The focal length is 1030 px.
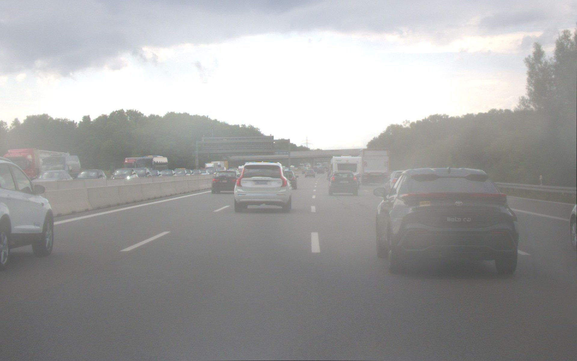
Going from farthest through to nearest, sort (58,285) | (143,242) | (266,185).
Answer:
(266,185) > (143,242) > (58,285)

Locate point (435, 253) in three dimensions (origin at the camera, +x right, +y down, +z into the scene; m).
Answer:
(1.89, 0.97, 13.08)

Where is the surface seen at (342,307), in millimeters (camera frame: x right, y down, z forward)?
(629, 1452, 11538)

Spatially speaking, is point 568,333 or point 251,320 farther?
point 251,320

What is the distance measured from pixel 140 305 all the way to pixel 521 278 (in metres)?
4.87

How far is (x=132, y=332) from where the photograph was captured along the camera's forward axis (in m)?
9.74

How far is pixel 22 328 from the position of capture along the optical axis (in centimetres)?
984

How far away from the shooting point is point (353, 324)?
1043 centimetres

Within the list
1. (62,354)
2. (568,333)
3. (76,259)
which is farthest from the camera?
(76,259)

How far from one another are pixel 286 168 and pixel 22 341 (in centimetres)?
2496

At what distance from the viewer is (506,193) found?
13046 mm

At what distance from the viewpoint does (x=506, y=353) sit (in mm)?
8750

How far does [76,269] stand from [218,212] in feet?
59.8

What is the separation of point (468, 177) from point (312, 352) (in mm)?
5090

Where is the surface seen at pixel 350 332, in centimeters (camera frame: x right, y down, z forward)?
(61, 146, 976)

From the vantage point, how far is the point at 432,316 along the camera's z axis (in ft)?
36.0

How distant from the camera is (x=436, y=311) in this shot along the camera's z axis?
1115 cm

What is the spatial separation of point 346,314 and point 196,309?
163 cm

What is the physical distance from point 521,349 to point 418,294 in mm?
3870

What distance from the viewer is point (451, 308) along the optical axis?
11.2 metres

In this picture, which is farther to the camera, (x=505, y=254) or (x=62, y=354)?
(x=505, y=254)

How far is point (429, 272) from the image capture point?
509 inches

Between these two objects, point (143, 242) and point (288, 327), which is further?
point (143, 242)
